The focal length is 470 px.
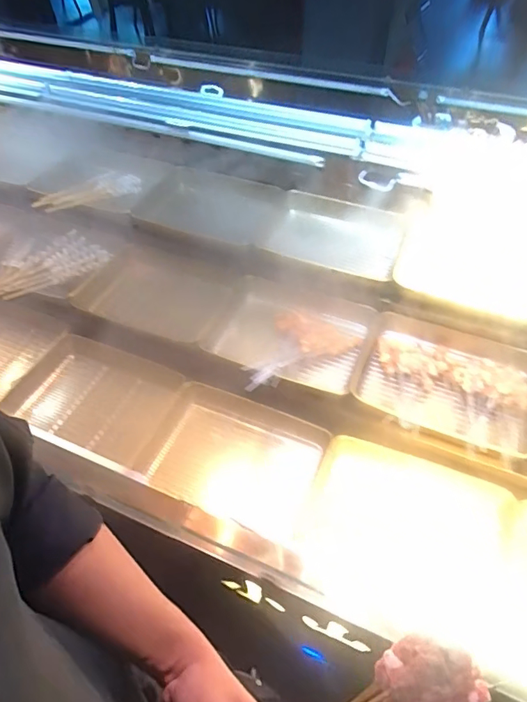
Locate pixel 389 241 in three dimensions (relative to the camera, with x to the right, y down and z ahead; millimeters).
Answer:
(331, -287, 1243)

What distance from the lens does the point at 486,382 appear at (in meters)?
0.97

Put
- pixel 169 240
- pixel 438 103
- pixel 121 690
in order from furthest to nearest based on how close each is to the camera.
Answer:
pixel 438 103 → pixel 169 240 → pixel 121 690

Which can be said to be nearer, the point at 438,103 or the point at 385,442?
the point at 385,442

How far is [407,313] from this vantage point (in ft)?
3.52

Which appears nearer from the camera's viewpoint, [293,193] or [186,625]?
[186,625]

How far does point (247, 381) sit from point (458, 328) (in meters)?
0.48

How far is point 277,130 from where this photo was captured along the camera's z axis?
1292 millimetres

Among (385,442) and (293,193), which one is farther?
(293,193)

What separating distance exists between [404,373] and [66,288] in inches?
33.16

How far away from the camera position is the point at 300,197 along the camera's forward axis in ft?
4.28

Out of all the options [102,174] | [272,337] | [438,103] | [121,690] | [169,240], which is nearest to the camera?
[121,690]

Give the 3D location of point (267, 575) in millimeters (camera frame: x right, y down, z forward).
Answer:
(6, 337, 707)

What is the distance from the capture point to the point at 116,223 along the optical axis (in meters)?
1.32

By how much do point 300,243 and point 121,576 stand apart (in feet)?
3.50

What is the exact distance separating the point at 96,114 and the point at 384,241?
99.8cm

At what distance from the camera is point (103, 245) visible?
1384 millimetres

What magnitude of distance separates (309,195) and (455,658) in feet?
3.73

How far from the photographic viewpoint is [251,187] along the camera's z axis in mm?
1318

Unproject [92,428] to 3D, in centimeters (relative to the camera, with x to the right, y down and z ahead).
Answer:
(-38.1, 17.3, 105.1)

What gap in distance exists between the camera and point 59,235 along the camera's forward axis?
54.75 inches

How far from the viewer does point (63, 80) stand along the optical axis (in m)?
1.49

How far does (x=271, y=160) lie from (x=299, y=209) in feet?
0.50
